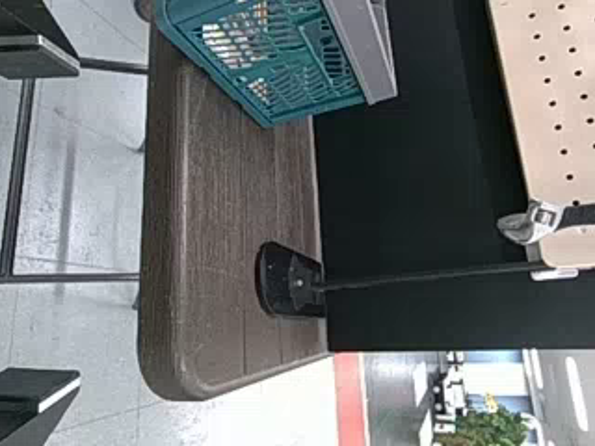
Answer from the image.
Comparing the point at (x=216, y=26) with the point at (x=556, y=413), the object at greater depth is the point at (x=556, y=413).
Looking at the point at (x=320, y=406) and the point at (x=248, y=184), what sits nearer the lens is the point at (x=248, y=184).
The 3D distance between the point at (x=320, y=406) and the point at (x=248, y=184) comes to 2.54 meters.
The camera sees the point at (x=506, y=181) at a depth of 0.49 meters.
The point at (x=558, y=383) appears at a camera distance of 4.39 meters.
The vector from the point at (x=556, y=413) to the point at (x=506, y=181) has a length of 5.02 meters.
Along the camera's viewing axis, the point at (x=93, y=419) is 1.06 meters out.
